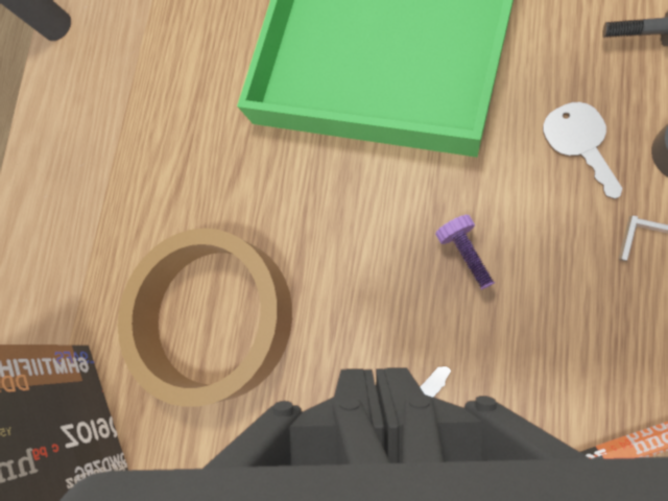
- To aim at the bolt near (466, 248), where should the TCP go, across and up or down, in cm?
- Slide 5.4 cm to the right and 2.9 cm up.
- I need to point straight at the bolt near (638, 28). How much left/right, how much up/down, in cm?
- That's 14.0 cm to the right and 13.7 cm up.
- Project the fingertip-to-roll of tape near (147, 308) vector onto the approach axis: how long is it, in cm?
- Around 13.0 cm to go.
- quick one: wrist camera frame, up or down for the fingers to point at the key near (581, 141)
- Needs to go up.
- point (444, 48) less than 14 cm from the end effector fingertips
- no
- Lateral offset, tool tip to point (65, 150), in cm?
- 20.1 cm to the left, roughly.
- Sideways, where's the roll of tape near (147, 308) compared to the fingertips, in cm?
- About 11.9 cm to the left, I think.
